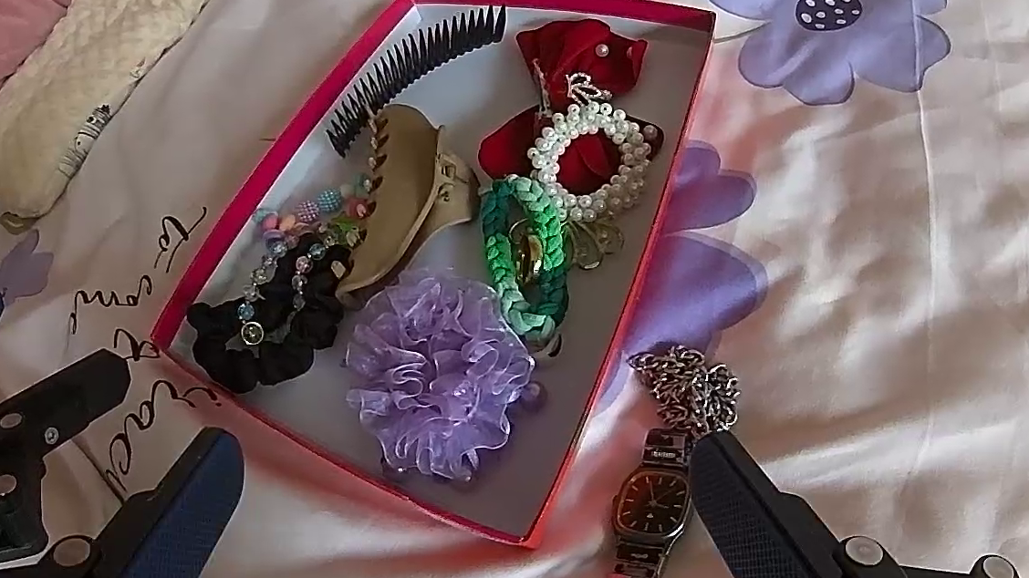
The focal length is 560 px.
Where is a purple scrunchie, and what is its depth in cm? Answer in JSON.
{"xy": [437, 362], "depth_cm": 20.9}
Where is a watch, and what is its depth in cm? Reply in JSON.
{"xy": [649, 514], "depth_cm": 18.2}
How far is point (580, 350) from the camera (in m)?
0.216
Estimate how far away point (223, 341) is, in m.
0.251
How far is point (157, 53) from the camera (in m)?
0.484
